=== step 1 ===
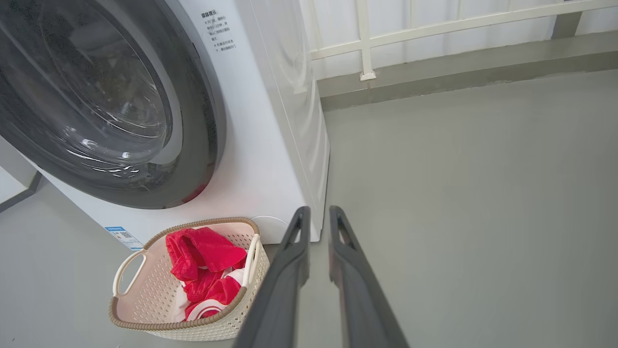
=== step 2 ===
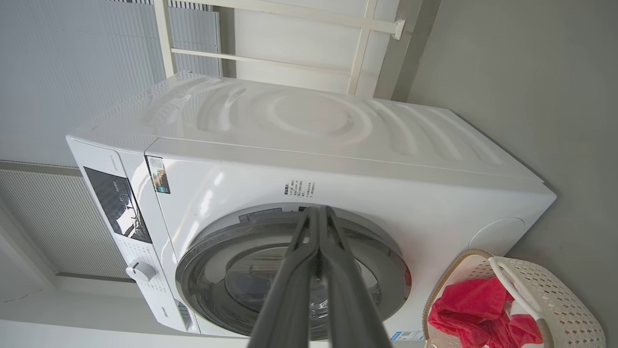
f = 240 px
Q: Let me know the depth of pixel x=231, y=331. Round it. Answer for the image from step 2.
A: 62cm.
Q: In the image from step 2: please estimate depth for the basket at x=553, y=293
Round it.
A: 35cm.
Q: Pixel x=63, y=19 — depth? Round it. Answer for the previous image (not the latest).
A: 31cm.
